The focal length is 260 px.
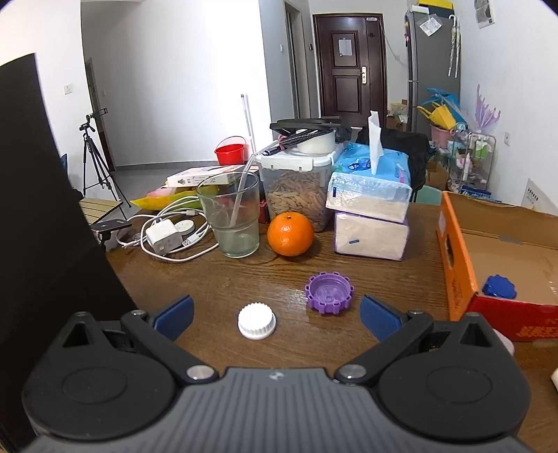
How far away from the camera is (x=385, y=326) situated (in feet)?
0.35

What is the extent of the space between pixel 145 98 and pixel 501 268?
12.222ft

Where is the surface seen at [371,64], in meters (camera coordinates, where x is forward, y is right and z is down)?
(3.546, 1.578, -2.835)

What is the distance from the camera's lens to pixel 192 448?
0.110 ft

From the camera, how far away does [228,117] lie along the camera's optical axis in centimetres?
262.2

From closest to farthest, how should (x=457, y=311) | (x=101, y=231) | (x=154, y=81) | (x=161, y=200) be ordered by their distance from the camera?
(x=457, y=311) → (x=101, y=231) → (x=161, y=200) → (x=154, y=81)

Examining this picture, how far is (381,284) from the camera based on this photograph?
1.024 feet

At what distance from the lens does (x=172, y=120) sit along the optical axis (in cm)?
286.5

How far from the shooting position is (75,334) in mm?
68

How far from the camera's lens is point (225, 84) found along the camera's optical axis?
94.82 inches

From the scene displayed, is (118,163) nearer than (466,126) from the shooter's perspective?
No

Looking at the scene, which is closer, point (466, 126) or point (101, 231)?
point (101, 231)

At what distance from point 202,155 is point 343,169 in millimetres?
3019

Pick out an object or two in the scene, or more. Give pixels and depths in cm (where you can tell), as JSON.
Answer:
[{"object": "glass", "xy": [230, 217]}, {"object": "blue cap", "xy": [499, 286], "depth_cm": 24.4}]

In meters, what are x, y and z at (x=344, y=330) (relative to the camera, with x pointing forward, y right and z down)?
(0.263, 0.072, 0.107)

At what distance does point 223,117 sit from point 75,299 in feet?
9.26

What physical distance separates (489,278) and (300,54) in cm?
400.6

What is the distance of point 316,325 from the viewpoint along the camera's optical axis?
0.27 metres
